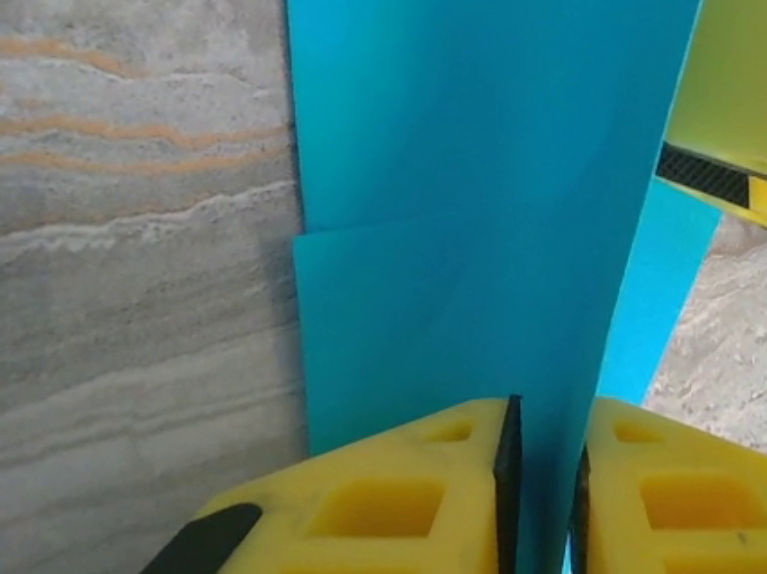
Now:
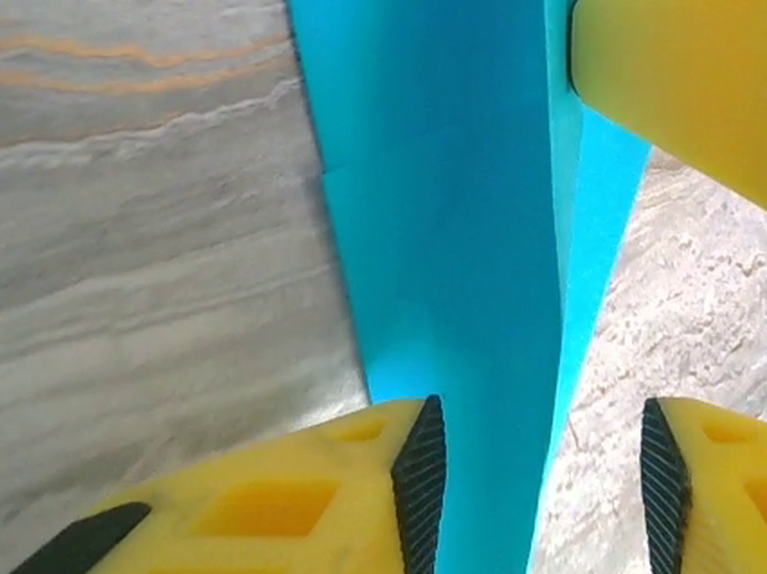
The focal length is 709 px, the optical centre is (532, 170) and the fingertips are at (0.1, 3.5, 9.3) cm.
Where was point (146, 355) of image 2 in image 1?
[168, 462]
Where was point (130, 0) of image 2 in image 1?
[161, 82]
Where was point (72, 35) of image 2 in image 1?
[102, 116]
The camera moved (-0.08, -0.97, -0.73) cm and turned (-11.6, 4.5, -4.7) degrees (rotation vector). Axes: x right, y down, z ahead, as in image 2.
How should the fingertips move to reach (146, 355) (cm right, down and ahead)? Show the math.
Match in image 1: (168, 462)
Lens distortion: small
With the camera's turn undone = (168, 462) rotated by (11.6, -4.5, 4.7) degrees = (101, 282)
Shift in y = 282 - 355 = -73 px
Pixels from centre = 282 - 170 = 112 px
Depth = (focal length × move down - pixels from centre × move ahead) / shift = (709 × (-0.97) - 112 × (-0.73)) / (-73) = (-687.73 - (-81.76)) / (-73) = -605.97 / (-73) = 8.3 cm
Right of the camera = (x - centre x) × depth / focal length = (146 - 532) × 8.3 / 709 = -4.5 cm
Down from the camera = (y - centre y) × depth / focal length = (355 - 170) × 8.3 / 709 = 2.2 cm
From the fingertips = (right, down, depth) - fingertips = (-4.5, 2.2, 8.3) - (0.1, 3.5, 9.3) = (-4.6, -1.3, -1.0) cm
Between the fingers? maybe
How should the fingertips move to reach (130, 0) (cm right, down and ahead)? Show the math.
Match in image 1: (161, 82)
Lens distortion: small
With the camera's turn undone = (161, 82) rotated by (11.6, -4.5, 4.7) degrees = (80, -114)
Shift in y = -114 - 0 = -114 px
Pixels from centre = -114 - 170 = -284 px
Depth = (focal length × move down - pixels from centre × move ahead) / shift = (709 × (-0.97) - (-284) × (-0.73)) / (-114) = (-687.73 - 207.32) / (-114) = -895.05 / (-114) = 7.9 cm
Right of the camera = (x - centre x) × depth / focal length = (130 - 532) × 7.9 / 709 = -4.5 cm
Down from the camera = (y - centre y) × depth / focal length = (0 - 170) × 7.9 / 709 = -1.9 cm
From the fingertips = (right, down, depth) - fingertips = (-4.5, -1.9, 7.9) - (0.1, 3.5, 9.3) = (-4.6, -5.4, -1.4) cm
Between the fingers? no
